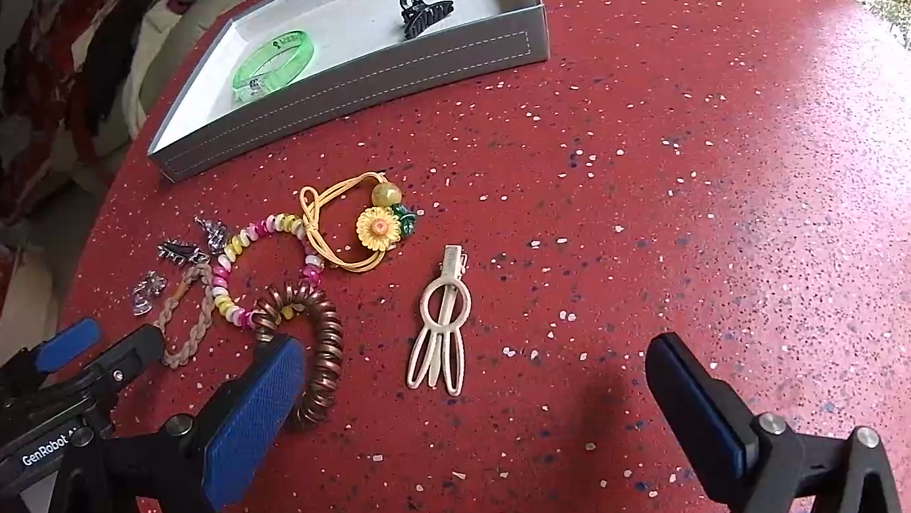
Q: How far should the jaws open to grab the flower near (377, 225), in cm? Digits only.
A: 1.8
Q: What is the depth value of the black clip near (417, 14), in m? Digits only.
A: 0.243
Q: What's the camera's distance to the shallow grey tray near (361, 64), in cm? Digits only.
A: 20.1
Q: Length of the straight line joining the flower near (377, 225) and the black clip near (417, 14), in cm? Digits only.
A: 16.1
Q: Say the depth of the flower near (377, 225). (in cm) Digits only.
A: 16.5
